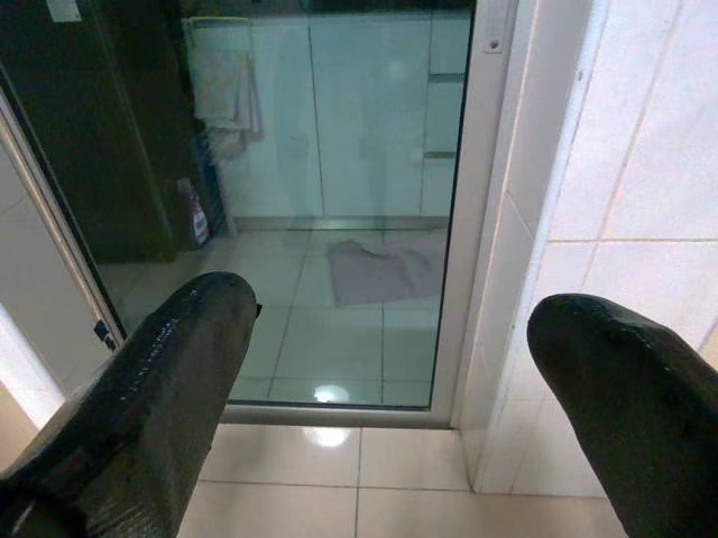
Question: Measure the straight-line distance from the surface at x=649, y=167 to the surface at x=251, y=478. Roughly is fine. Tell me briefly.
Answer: That's roughly 803mm.

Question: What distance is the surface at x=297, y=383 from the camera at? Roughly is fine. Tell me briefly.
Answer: 981mm from the camera.

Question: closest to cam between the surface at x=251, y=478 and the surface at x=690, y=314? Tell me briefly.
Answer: The surface at x=690, y=314, it seems.

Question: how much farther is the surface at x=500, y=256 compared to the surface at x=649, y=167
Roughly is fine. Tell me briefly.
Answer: Around 144mm deeper.

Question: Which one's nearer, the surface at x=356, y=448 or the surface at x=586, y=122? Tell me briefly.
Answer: That's the surface at x=586, y=122.

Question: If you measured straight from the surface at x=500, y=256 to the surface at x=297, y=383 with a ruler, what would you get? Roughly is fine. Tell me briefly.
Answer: Somewhere around 581mm.

